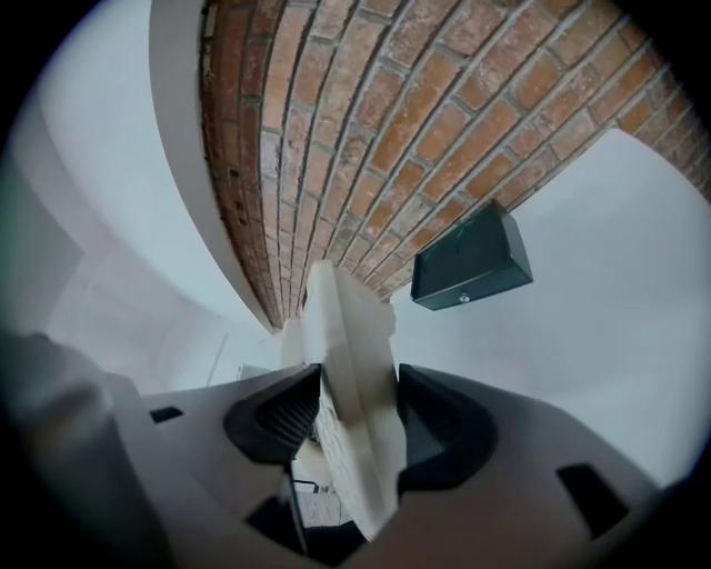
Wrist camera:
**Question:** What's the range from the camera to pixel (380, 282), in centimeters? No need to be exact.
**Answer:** 64

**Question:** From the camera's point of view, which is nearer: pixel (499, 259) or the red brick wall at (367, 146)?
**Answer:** pixel (499, 259)

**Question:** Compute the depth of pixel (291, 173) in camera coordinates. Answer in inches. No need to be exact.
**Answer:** 13

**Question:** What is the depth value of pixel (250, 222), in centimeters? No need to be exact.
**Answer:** 51

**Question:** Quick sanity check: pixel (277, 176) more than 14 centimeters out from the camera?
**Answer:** yes

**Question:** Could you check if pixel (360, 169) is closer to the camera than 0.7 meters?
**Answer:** yes

